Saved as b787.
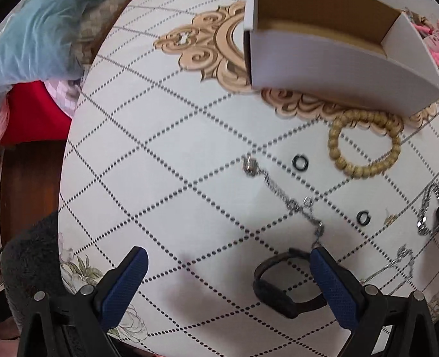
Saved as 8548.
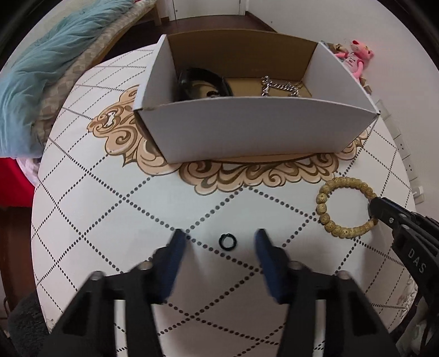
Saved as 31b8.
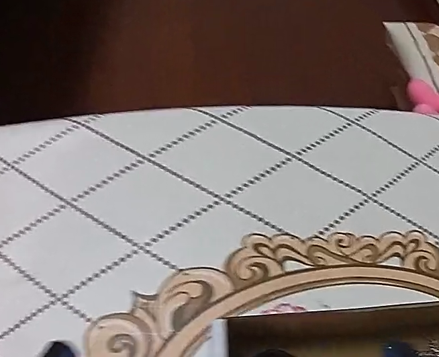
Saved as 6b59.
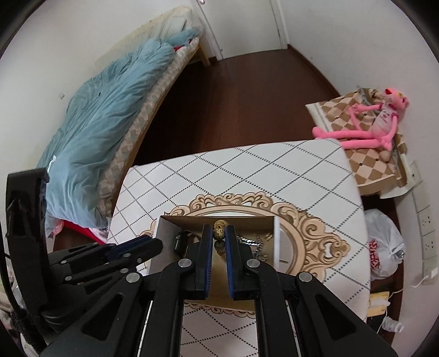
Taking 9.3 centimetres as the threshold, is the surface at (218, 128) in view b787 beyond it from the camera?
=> Yes.
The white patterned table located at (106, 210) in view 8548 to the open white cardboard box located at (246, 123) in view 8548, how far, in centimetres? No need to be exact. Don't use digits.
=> Fourteen centimetres.
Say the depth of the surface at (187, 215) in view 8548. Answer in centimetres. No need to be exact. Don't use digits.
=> Thirteen centimetres.
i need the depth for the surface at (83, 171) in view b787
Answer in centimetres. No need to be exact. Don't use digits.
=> Eighteen centimetres.
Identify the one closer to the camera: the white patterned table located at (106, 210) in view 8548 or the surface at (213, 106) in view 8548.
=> The surface at (213, 106) in view 8548.
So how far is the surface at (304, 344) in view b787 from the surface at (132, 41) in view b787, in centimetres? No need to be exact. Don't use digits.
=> Forty-one centimetres.
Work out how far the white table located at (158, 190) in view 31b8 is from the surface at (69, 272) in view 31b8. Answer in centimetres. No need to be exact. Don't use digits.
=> Eight centimetres.
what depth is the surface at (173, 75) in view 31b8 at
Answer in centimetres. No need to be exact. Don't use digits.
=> Ninety-six centimetres.
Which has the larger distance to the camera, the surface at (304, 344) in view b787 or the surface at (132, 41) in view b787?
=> The surface at (132, 41) in view b787.
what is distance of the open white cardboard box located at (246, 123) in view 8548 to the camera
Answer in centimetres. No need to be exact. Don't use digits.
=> Ten centimetres.
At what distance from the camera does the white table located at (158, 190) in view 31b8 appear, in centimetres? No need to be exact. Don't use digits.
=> Twenty-eight centimetres.
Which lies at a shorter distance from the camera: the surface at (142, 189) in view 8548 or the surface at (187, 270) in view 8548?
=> The surface at (187, 270) in view 8548.
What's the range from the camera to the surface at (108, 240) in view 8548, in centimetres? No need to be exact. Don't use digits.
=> Twelve centimetres.
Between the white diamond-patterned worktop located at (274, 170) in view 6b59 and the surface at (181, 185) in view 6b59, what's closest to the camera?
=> The white diamond-patterned worktop located at (274, 170) in view 6b59.
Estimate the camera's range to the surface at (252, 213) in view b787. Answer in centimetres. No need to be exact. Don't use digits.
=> Fifteen centimetres.
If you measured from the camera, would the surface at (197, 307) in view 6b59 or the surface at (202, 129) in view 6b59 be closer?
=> The surface at (197, 307) in view 6b59.
